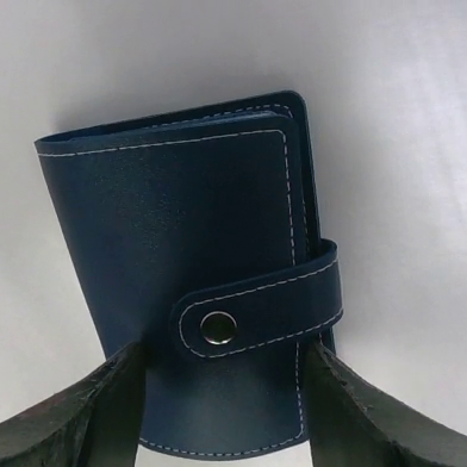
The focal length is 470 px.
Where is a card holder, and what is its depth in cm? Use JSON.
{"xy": [186, 209], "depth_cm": 12.6}
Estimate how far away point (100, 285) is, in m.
0.141
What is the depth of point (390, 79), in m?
0.120
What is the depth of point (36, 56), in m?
0.131
